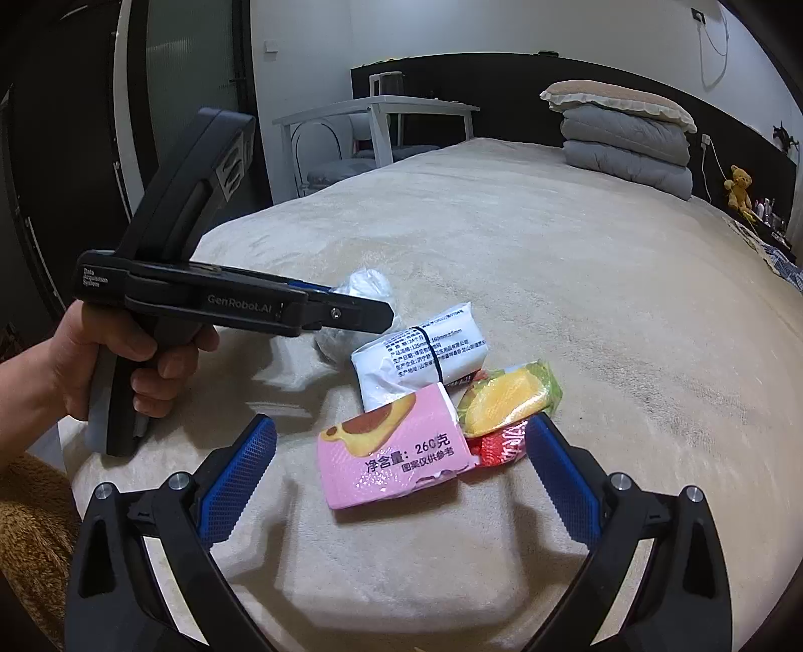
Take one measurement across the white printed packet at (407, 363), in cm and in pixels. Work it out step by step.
Actual size ≈ 7.2 cm
Opposite edges: (358, 384), (481, 332)
Apparent size = √((481 - 358)² + (384 - 332)²) = 134 px
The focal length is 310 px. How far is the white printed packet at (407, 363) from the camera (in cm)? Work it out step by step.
Distance from the camera = focal length · actual size / apparent size = 310 · 7.2 / 134 = 16.7 cm
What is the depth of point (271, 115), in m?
1.299
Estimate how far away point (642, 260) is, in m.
0.272
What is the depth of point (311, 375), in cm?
19.0
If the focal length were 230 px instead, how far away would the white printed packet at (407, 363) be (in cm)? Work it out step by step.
Distance from the camera = focal length · actual size / apparent size = 230 · 7.2 / 134 = 12.4 cm
